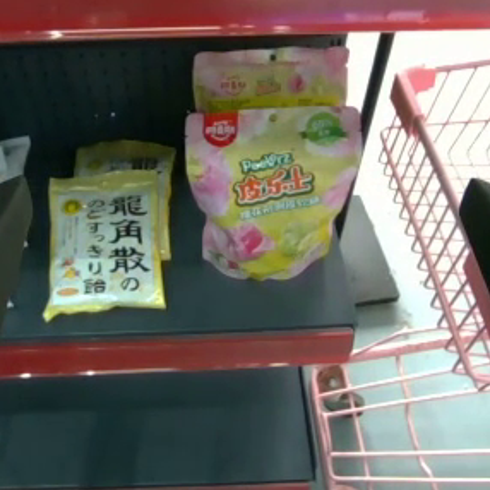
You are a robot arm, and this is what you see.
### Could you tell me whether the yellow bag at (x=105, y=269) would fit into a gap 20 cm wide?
Yes

